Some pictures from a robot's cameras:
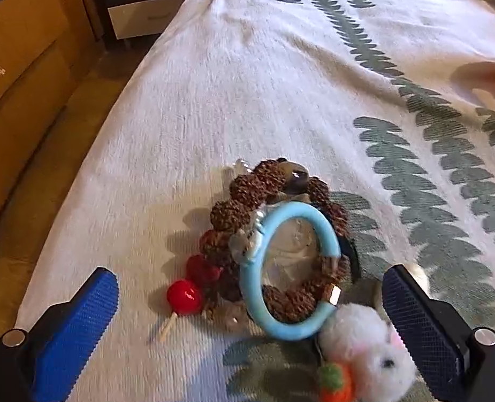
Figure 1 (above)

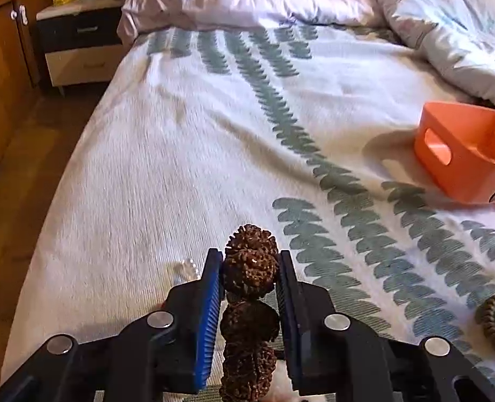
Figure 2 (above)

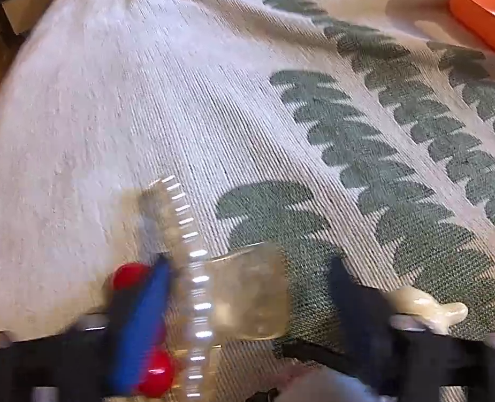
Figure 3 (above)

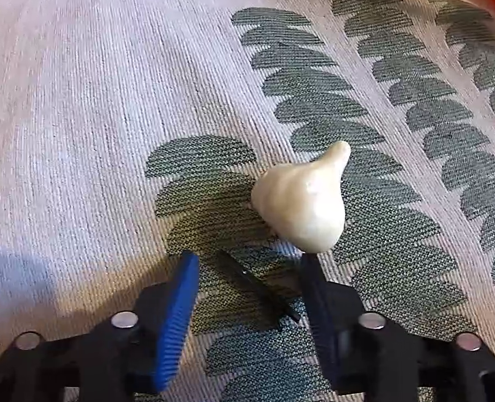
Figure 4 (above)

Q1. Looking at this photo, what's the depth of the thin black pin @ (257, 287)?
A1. 12.4cm

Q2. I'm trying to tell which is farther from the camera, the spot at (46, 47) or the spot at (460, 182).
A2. The spot at (46, 47)

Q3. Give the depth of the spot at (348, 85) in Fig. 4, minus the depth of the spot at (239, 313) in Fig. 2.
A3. 4.7cm

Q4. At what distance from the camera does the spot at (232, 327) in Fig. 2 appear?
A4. 10.8cm

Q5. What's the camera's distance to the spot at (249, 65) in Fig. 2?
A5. 59.5cm

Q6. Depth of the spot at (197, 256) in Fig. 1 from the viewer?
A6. 17.5cm

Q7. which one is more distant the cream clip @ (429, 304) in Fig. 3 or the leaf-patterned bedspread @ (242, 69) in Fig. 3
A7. The leaf-patterned bedspread

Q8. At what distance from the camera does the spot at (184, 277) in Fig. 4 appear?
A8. 10.3cm

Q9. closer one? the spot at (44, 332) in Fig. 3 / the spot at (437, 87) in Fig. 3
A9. The spot at (44, 332) in Fig. 3

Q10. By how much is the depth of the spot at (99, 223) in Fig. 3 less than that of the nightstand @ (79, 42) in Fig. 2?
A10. 103.0cm

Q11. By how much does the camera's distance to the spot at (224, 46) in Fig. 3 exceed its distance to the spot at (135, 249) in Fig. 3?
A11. 8.3cm

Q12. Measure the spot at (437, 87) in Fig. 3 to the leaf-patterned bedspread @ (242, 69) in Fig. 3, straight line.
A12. 14.1cm

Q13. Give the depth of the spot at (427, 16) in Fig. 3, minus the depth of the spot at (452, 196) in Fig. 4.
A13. 10.9cm

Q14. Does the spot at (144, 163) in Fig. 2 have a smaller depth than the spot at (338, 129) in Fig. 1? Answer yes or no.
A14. No

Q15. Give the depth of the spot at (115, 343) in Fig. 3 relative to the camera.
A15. 7.4cm

